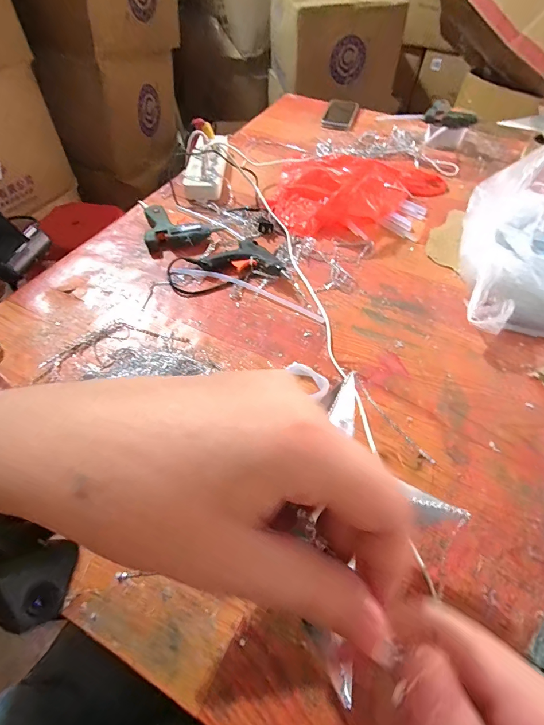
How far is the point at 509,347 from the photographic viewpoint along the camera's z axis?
0.495 m

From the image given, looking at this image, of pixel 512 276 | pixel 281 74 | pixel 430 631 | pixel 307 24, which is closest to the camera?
pixel 430 631

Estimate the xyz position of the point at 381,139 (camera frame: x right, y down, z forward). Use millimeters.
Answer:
(272, -555, 874)

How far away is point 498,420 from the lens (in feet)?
1.394

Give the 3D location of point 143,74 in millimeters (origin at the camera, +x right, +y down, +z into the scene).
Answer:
(-587, -1318, 1611)

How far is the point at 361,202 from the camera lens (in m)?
0.657

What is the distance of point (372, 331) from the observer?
0.511 meters

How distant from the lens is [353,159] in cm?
78.1

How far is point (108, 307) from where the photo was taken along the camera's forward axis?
541 mm

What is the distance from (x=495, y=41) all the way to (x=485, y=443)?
2.254 m

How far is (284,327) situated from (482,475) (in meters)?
0.307

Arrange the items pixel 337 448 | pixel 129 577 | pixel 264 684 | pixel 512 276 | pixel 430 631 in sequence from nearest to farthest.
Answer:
pixel 337 448 → pixel 430 631 → pixel 264 684 → pixel 129 577 → pixel 512 276

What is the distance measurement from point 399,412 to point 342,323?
15.8cm

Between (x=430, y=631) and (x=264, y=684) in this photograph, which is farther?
(x=264, y=684)

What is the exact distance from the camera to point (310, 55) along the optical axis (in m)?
1.851

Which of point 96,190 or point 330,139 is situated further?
point 96,190

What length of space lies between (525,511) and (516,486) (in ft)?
0.086

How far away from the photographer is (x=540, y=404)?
439 millimetres

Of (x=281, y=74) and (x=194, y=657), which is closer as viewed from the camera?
(x=194, y=657)

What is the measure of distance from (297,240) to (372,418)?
367 millimetres

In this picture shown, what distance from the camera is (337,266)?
0.599 meters

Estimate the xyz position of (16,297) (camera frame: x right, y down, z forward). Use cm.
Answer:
(-40.0, -10.1, 55.0)

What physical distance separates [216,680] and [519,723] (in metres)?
0.263
